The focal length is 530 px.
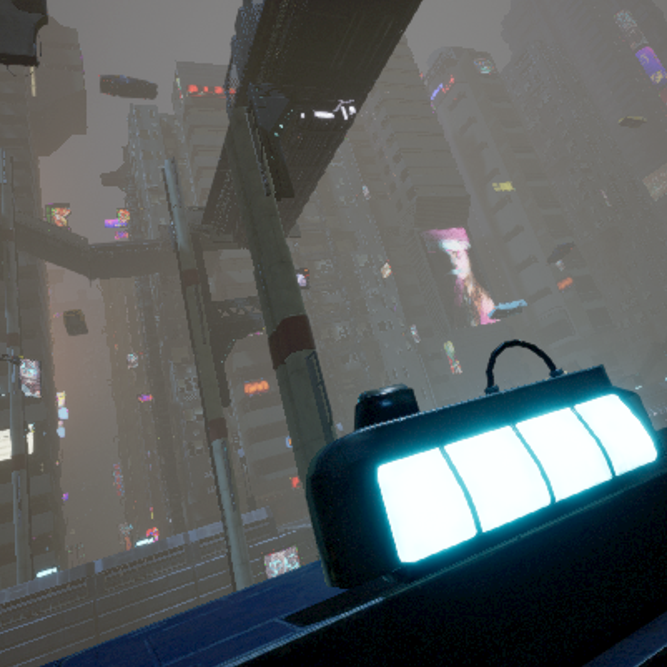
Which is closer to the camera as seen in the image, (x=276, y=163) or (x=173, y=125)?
(x=276, y=163)

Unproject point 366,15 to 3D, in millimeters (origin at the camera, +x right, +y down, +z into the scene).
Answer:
(1210, -11518, 17835)

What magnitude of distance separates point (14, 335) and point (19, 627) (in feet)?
63.5

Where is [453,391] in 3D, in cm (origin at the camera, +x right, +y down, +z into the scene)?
(1529, 695, 6774)

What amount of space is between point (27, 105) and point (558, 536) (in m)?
73.6

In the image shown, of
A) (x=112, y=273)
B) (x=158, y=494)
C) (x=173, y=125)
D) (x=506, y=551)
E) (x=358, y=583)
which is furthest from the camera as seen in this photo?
(x=158, y=494)

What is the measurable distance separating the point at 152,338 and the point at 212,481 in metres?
15.3

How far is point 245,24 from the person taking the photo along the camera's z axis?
20714 millimetres

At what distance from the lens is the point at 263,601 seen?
6.59ft

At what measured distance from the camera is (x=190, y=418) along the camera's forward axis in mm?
53246

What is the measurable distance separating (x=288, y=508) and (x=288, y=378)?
41224 mm

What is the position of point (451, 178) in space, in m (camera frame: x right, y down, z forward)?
(16.82, -22.04, 72.00)

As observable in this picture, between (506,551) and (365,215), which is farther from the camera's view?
(365,215)

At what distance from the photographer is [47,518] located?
156 ft

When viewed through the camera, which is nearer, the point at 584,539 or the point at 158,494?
the point at 584,539

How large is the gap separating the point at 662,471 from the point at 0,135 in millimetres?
68350

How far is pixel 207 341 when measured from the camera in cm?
3142

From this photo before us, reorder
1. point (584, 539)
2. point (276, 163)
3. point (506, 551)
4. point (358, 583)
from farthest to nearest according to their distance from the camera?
point (276, 163), point (584, 539), point (506, 551), point (358, 583)

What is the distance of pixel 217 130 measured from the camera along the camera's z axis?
63.3 metres

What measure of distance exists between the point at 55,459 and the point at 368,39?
52.0 m

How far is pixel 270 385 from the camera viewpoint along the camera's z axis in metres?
55.2

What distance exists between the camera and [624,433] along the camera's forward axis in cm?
188

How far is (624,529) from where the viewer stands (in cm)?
181
